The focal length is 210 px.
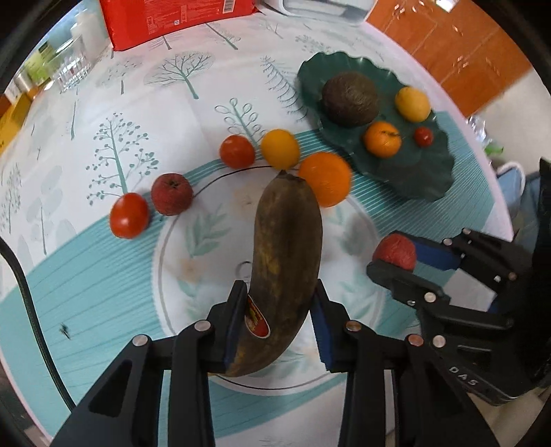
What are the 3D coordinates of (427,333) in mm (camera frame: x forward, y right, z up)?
(80, 80, -53)

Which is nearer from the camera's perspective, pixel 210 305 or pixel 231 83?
pixel 210 305

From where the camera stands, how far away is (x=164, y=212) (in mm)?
140

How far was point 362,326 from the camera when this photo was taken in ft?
0.252

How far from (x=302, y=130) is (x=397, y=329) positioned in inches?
8.87

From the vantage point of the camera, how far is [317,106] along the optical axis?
0.179m

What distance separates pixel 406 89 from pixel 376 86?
0.165 ft

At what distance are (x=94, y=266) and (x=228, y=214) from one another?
13.4cm

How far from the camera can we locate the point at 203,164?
171 millimetres

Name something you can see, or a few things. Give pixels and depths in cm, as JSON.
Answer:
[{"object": "brown overripe banana", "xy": [285, 248], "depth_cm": 8.8}, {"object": "red sticker", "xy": [256, 317], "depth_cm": 10.0}, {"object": "dark red fruit", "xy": [172, 194], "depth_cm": 13.6}]

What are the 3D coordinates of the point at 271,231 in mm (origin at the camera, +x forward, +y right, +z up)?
(89, -1, 1)

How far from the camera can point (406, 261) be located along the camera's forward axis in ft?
0.380

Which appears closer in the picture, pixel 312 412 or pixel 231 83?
pixel 312 412

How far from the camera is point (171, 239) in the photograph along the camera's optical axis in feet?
0.504

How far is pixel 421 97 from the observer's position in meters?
0.190

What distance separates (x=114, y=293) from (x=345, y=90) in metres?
0.267

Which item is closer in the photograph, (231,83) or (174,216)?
(174,216)

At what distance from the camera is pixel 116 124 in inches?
6.41
